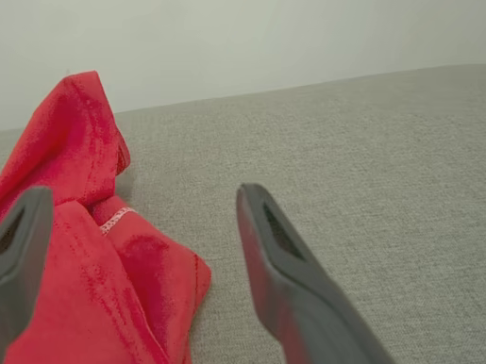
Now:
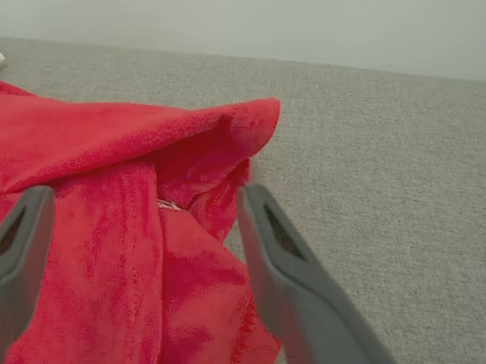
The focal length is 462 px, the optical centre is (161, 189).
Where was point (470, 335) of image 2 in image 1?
hidden
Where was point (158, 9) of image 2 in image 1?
hidden
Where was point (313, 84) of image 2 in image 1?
[179, 114]
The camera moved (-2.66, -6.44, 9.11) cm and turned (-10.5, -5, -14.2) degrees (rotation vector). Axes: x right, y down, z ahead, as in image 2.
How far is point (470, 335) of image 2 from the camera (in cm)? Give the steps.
Match in image 1: hidden, so can't triangulate
Depth by eye ≈ 17.3 cm
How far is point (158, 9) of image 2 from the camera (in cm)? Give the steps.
Match in image 1: hidden, so can't triangulate
Depth by eye ≈ 53.2 cm
